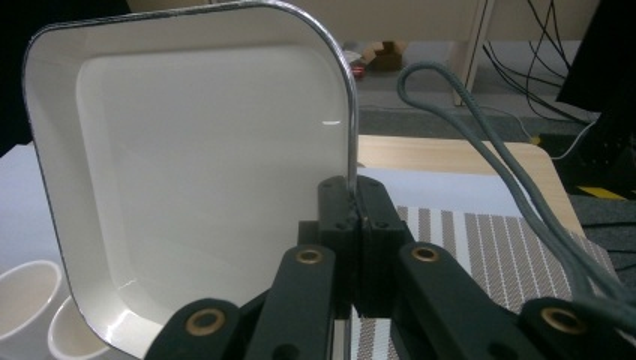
Q1. What depth would a depth sensor at the camera report for the point at (269, 123)?
A. 0.098 metres
B. 0.372 metres
C. 0.238 metres
D. 0.153 metres
A1. D

Q2. Compared with the point at (635, 177), is the point at (459, 32) closer to the camera?
A. Yes
B. No
A2. B

Q3. How far does the camera sit from the point at (114, 63)?
A. 0.172 metres
B. 0.079 metres
A3. A

Q4. the point at (36, 278) or the point at (450, 209) nearer to camera
A. the point at (450, 209)
B. the point at (36, 278)
A4. B

Q5. Please estimate how far the point at (635, 177) lies from the point at (459, 32).
A. 0.866 metres
B. 1.807 metres
A5. A

